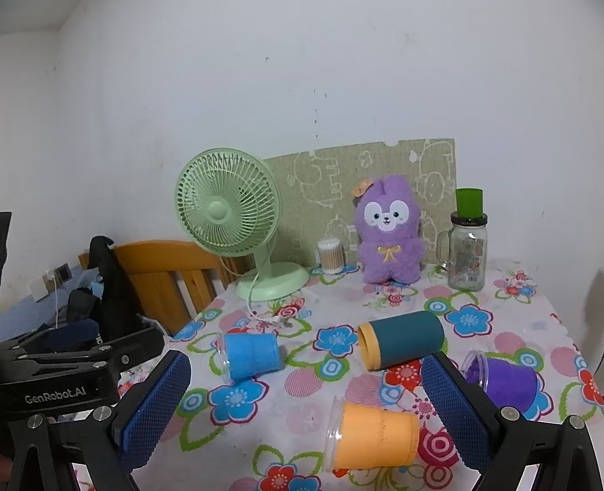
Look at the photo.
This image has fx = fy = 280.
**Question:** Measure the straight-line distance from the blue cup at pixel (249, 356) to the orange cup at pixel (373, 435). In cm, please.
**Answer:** roughly 20.2 cm

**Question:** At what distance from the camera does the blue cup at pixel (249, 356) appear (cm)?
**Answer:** The blue cup at pixel (249, 356) sits about 33.9 cm away.

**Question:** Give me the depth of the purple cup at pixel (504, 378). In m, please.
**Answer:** That's 0.190 m.

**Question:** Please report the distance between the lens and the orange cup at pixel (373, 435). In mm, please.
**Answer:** It's roughly 183 mm from the lens.

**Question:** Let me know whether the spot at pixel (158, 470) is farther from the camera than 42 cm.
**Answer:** no

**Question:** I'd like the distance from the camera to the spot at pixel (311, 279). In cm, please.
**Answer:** It's about 64.3 cm away.

